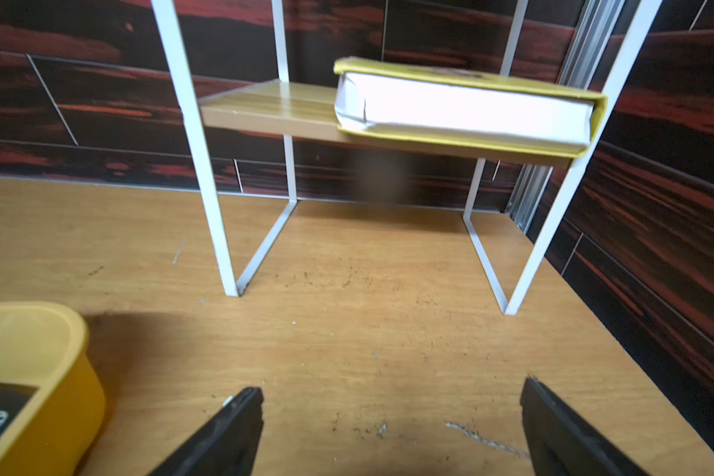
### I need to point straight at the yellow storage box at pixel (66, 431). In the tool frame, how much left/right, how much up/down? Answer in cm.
Go 16.5 cm left and 5.6 cm down.

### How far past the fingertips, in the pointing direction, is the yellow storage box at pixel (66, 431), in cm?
Looks like 2.2 cm.

